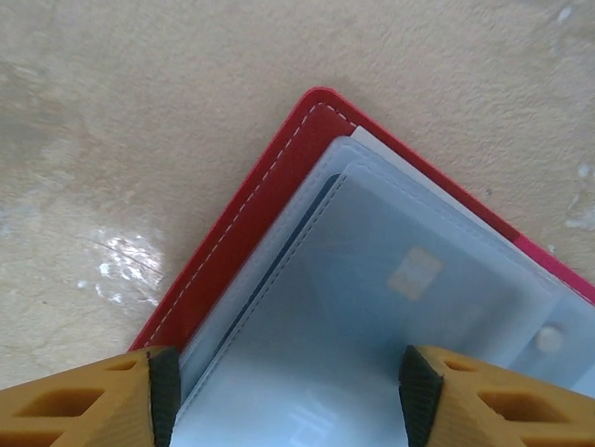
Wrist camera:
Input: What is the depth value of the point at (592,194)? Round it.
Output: 9 cm
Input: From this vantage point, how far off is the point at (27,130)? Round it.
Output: 9 cm
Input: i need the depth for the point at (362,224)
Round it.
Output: 9 cm
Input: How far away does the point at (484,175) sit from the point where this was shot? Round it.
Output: 9 cm
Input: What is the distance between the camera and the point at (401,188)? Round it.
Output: 9 cm
